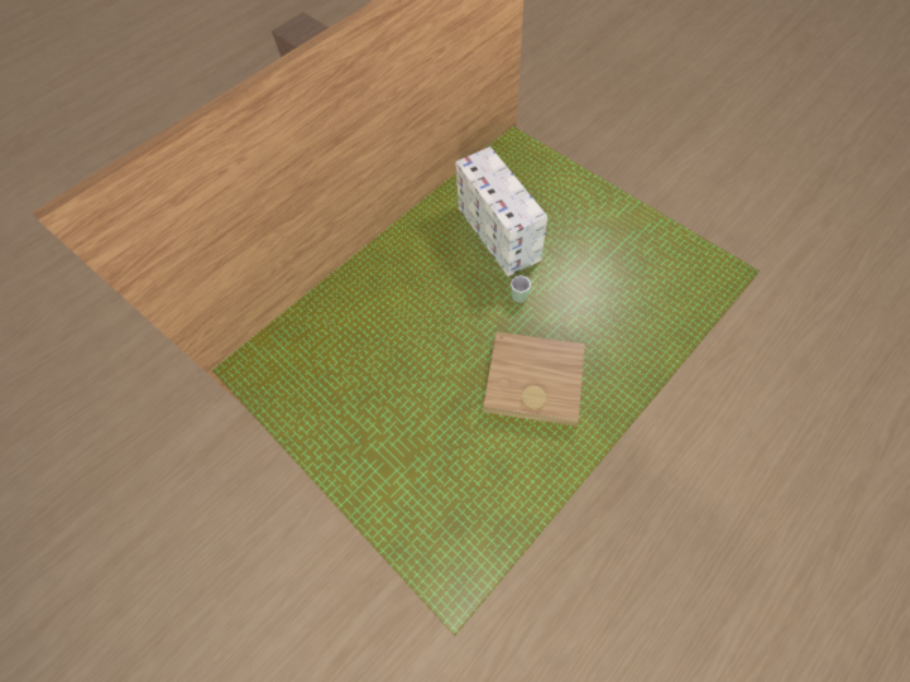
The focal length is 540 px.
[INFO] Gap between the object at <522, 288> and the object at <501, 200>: 3.6 cm
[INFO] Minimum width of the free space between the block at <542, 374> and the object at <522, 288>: 9.4 cm
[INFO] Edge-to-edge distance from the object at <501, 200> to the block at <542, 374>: 16.0 cm
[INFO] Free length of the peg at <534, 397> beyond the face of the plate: 1.0 cm
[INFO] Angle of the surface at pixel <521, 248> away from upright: 0°
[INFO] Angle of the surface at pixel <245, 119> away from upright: 0°
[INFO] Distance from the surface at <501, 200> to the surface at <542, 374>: 36.8 cm
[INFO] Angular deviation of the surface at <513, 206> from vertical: 90°
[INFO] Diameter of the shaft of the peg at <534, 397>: 4.6 cm
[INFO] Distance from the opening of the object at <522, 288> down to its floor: 3.9 cm
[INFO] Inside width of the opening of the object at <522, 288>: 3.8 cm
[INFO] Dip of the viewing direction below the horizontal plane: 62°
